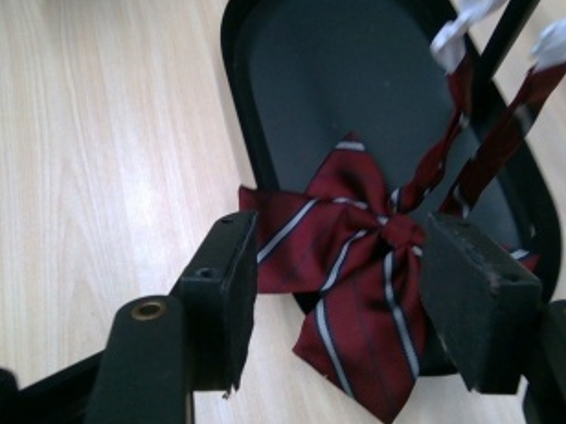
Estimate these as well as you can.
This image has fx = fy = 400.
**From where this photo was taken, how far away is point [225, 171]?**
27.3 centimeters

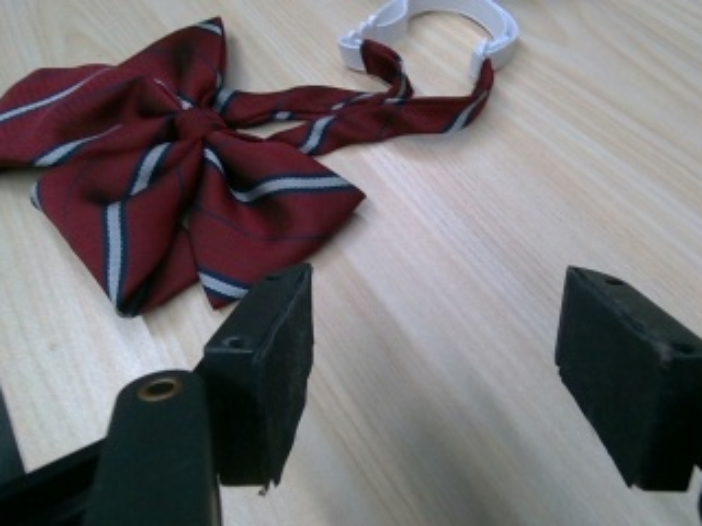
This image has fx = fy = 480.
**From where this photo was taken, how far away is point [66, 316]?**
16.0 centimeters

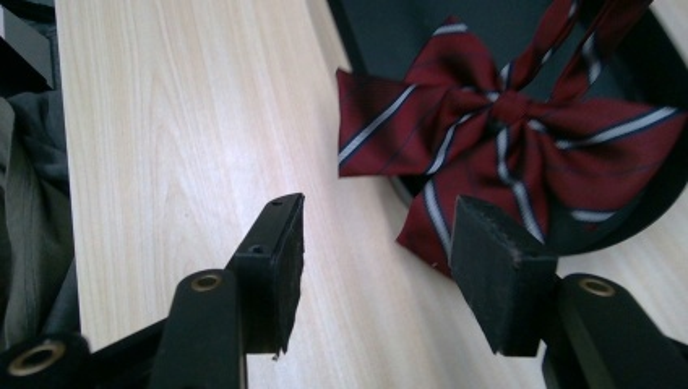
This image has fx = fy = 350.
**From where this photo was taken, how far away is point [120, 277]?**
21.2 centimeters

